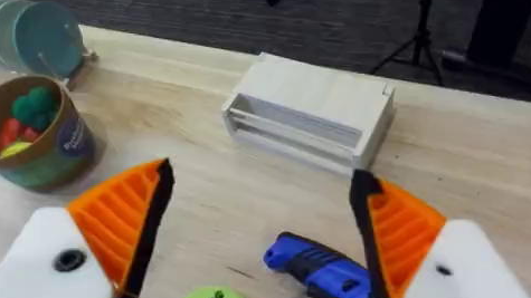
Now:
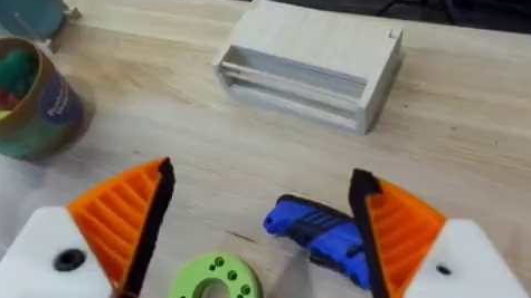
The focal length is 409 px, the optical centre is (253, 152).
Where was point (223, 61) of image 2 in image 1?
[230, 108]
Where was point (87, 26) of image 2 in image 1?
[104, 68]
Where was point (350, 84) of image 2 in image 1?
[346, 134]
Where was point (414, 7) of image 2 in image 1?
[405, 66]
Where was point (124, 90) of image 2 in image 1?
[135, 129]
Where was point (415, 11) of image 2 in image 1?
[406, 70]
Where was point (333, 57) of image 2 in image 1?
[332, 109]
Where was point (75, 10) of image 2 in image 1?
[93, 54]
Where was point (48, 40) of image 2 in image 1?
[66, 80]
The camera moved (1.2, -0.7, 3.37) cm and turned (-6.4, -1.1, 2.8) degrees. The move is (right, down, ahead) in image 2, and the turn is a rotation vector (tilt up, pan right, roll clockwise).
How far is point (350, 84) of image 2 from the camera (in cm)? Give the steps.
Match in image 1: (346, 134)
Lens distortion: small
Corrected for the turn = (346, 134) rotated by (6.4, 1.1, -2.8) degrees = (353, 83)
Shift in x = 353 - 350 = 3 px, too small to triangulate
Depth: about 43.0 cm
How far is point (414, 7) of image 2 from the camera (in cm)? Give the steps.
Match in image 1: (405, 66)
Lens distortion: small
Corrected for the turn = (405, 66) rotated by (6.4, 1.1, -2.8) degrees = (413, 8)
Shift in x = 413 - 414 = -1 px, too small to triangulate
Depth: about 156.5 cm
